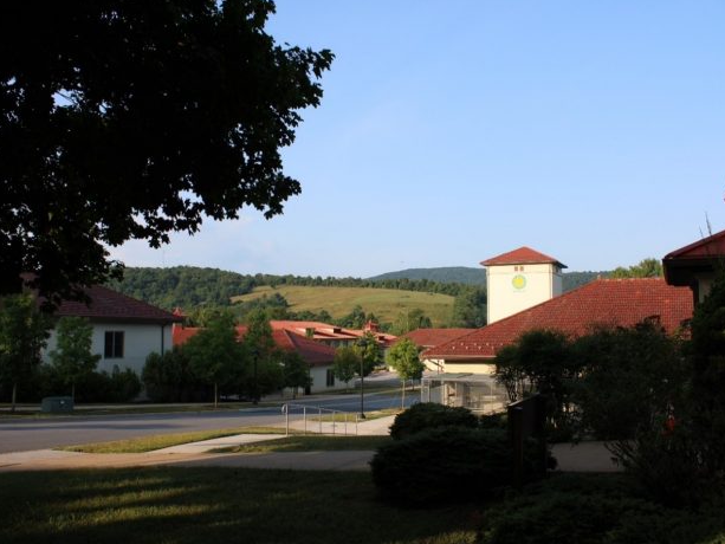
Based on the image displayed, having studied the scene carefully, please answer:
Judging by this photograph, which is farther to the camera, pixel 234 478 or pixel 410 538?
pixel 234 478

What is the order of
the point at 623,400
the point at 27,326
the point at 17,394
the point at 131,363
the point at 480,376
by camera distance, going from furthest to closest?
1. the point at 131,363
2. the point at 17,394
3. the point at 27,326
4. the point at 480,376
5. the point at 623,400

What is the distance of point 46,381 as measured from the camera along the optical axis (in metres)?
41.4

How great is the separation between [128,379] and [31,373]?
9718 mm

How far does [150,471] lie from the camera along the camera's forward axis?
40.5 ft

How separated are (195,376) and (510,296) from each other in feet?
75.7

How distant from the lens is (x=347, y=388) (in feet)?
262

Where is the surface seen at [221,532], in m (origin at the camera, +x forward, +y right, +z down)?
(7.46, -1.37, 2.53)

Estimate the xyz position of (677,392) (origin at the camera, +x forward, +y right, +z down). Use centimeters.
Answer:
(797, 323, 123)

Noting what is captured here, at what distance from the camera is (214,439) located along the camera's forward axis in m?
20.8

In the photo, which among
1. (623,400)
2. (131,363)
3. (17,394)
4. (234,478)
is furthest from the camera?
(131,363)

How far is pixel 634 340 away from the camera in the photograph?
1141cm

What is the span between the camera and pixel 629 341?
11.7 m

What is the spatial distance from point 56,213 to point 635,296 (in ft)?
86.9

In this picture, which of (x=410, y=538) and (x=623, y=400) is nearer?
(x=410, y=538)

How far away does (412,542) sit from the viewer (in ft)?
23.0

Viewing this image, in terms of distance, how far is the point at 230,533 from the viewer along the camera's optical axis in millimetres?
7420

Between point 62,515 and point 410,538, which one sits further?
point 62,515

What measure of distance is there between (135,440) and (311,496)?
42.1 feet

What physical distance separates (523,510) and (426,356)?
972 inches

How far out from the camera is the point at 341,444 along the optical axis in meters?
17.1

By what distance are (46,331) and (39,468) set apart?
24366 mm

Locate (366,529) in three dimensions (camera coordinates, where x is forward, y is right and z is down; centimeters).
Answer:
(760, 3, 254)
